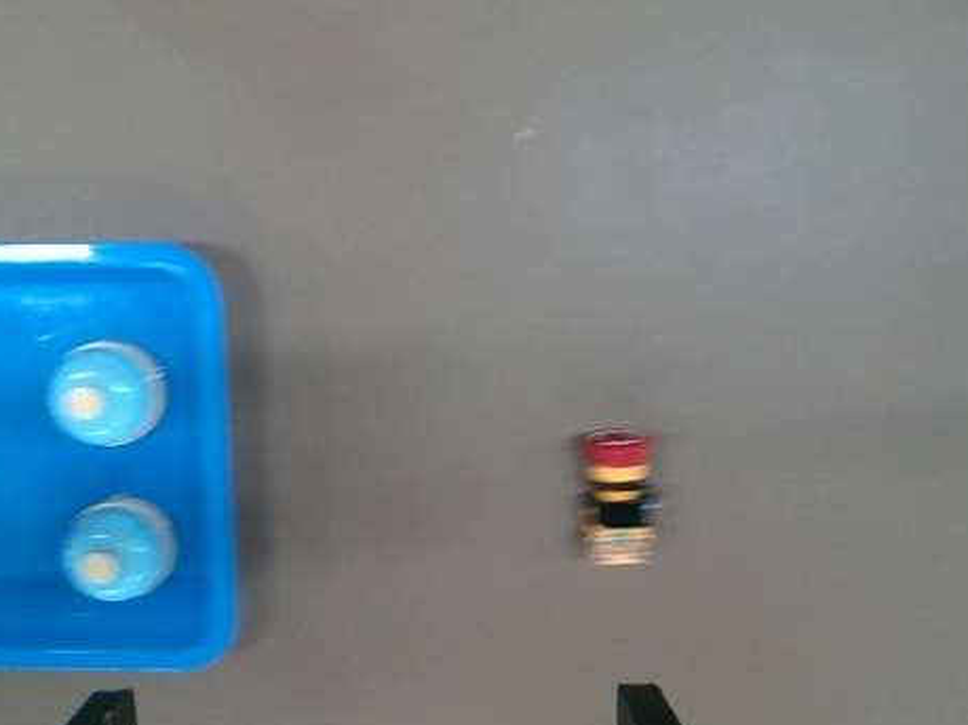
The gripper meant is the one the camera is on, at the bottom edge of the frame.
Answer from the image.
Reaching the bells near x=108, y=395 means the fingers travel 0.172m to the left, 0.030m up and 0.312m forward.
